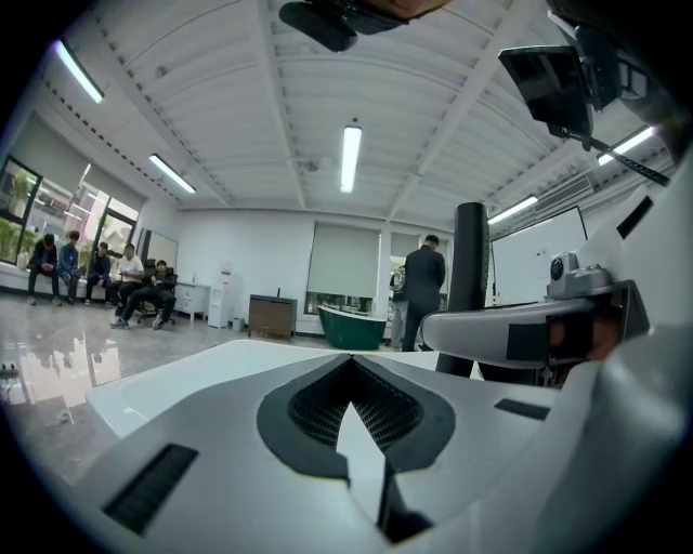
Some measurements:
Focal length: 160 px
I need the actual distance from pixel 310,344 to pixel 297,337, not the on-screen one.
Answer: around 0.48m
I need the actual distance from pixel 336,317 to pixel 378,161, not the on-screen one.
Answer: around 2.47m
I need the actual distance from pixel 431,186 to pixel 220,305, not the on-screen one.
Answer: around 4.37m
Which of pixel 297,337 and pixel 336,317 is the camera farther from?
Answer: pixel 297,337
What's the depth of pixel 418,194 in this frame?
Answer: around 2.74m
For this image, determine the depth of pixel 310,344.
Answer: around 2.59m
